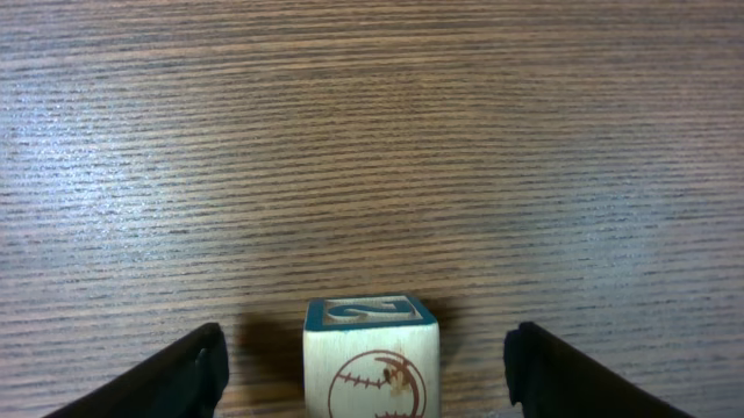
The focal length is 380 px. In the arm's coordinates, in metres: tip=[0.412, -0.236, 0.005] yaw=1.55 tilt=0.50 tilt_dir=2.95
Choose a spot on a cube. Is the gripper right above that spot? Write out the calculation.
Cube: pixel (372, 366)
Going straight down, the gripper lands at: (369, 343)
Gap right in the image ~ -0.001 m
Gap up in the image ~ 0.000 m
Image right, in the arm's axes = (cos(yaw), sin(yaw)) = (cos(1.55), sin(1.55)) = (0.021, 1.000)
Image up, in the arm's axes = (-sin(yaw), cos(yaw)) = (-1.000, 0.021)
Move = gap right * image right + gap up * image up = -0.001 * (0.021, 1.000) + 0.000 * (-1.000, 0.021) = (0.000, -0.001) m
New position = tip + move = (0.412, -0.236) + (0.000, -0.001) = (0.412, -0.237) m
Distance to move = sqrt(0.000**2 + (-0.001)**2) = 0.001 m
Lined up (within 0.02 m)? 0.001 < 0.02, so yes
